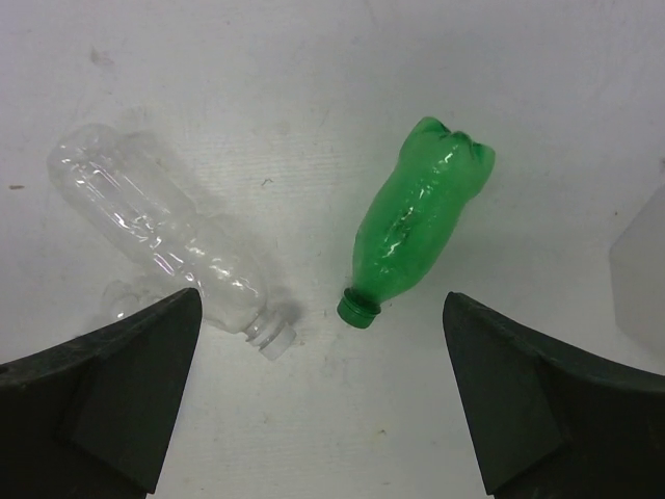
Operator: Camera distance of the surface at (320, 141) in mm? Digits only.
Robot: 324
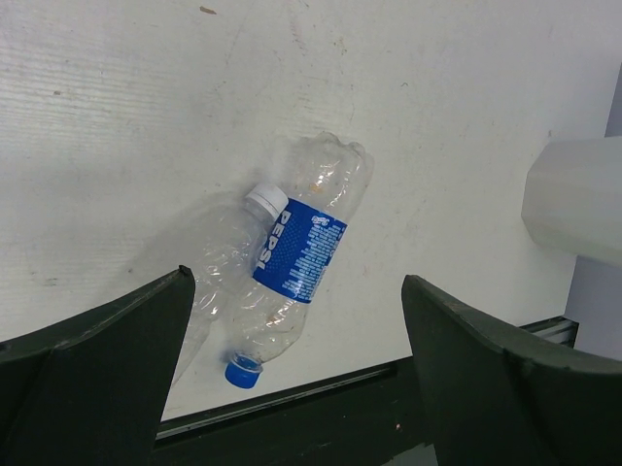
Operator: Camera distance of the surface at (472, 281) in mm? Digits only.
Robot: 543
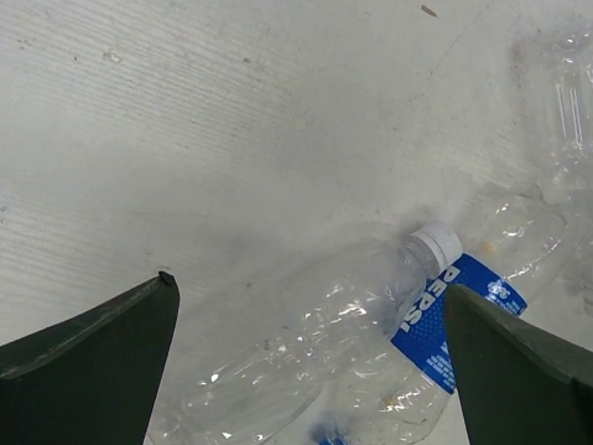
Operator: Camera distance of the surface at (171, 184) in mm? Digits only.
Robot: 281
